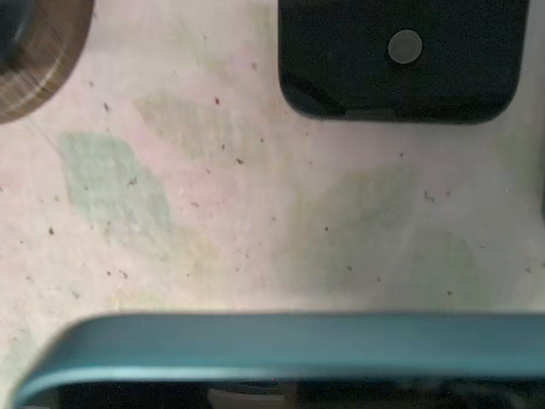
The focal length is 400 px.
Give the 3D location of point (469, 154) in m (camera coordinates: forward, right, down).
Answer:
(0.123, 0.064, -0.015)

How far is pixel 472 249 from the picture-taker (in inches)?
4.95

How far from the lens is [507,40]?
11.2 cm

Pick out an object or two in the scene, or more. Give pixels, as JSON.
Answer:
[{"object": "teal-edged phone", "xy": [349, 354]}]

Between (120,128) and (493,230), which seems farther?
(120,128)

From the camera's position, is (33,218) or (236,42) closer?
(236,42)

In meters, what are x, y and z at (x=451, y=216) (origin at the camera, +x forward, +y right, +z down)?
(0.126, 0.061, 0.004)

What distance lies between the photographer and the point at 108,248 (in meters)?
0.15

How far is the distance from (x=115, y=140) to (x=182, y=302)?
2.26 inches

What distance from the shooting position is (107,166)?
0.496 feet

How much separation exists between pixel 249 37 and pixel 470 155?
0.259 ft

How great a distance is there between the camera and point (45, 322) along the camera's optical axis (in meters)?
0.17

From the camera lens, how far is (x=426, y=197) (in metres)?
0.13

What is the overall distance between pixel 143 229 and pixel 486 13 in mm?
129

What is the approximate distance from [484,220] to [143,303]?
0.13 m

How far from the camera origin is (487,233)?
0.408ft

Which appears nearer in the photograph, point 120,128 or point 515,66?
point 515,66

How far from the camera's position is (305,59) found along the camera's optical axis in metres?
0.13
